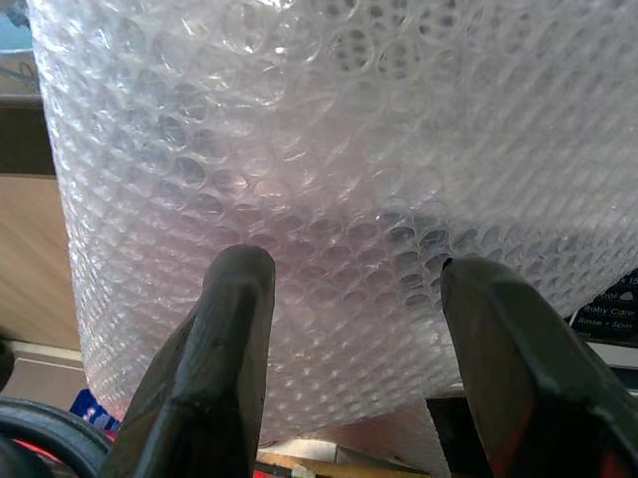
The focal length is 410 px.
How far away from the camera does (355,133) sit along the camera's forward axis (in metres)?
0.097

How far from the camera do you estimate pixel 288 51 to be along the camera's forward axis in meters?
0.086

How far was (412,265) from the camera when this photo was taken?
128 millimetres

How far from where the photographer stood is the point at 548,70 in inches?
3.96

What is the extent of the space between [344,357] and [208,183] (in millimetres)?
90

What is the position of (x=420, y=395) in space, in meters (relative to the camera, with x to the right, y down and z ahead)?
(0.047, 0.078, 0.200)

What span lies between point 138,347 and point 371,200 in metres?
0.122

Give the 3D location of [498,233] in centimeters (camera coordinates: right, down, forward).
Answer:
(5.8, -0.1, 13.5)

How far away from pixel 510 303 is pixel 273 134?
0.209 feet

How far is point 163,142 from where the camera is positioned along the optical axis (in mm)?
102

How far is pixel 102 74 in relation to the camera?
3.81 inches

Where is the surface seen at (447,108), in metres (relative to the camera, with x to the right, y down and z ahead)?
(0.029, -0.031, 0.098)

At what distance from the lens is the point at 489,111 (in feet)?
0.336

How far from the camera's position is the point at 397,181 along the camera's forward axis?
0.362ft

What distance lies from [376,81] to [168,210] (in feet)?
0.225

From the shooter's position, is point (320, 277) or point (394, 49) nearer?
point (394, 49)

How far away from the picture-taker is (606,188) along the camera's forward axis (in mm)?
136

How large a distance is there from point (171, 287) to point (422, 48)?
106mm

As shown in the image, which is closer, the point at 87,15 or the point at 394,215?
the point at 87,15

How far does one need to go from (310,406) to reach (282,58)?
0.150 m

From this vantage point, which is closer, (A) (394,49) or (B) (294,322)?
(A) (394,49)
